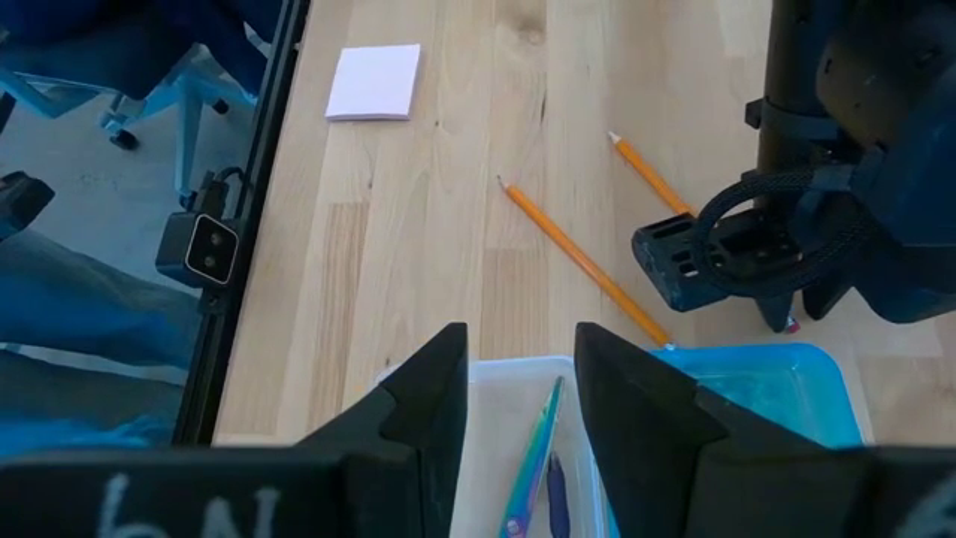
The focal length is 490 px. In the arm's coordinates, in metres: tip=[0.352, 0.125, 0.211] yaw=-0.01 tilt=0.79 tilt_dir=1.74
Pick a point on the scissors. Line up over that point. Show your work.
Scissors: pixel (534, 458)
Going straight down, the gripper lands at: (550, 436)
Gap right in the image ≈ -0.011 m
Gap up in the image ≈ -0.012 m
Image right, in the arm's axes = (cos(yaw), sin(yaw)) = (cos(-0.01), sin(-0.01)) = (1.000, -0.010)
Image up, in the arm's axes = (-sin(yaw), cos(yaw)) = (0.010, 1.000)
Move = gap right × image right + gap up × image up = -0.011 × (1.000, -0.010) + (-0.012) × (0.010, 1.000) = (-0.011, -0.012) m
Goal = tip + move = (0.352, 0.125) + (-0.011, -0.012) = (0.341, 0.113) m
Length of the move = √((-0.011)² + (-0.012)²) = 0.016 m
Lined up before the move (within 0.02 m)? 0.016 < 0.02, so yes
